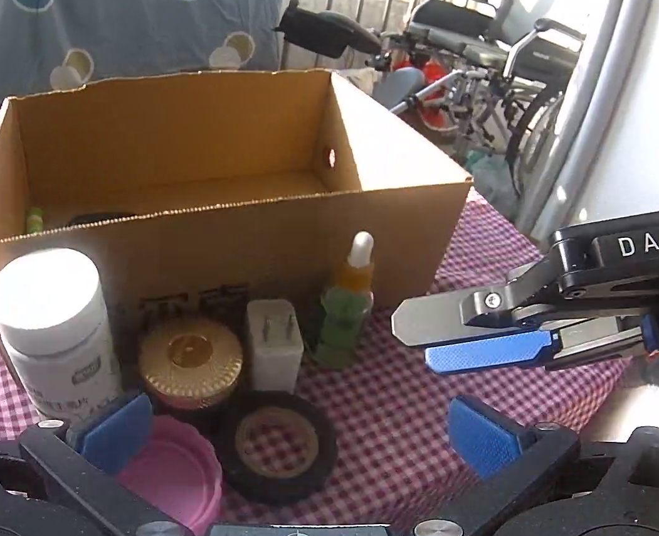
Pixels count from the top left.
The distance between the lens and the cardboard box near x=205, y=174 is 41.7 centimetres.
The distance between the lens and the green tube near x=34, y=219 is 31.4 centimetres.
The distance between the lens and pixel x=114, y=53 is 128.6 centimetres.
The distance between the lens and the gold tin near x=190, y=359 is 22.1 centimetres.
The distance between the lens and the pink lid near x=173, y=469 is 20.8 centimetres.
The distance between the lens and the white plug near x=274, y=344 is 23.6 centimetres.
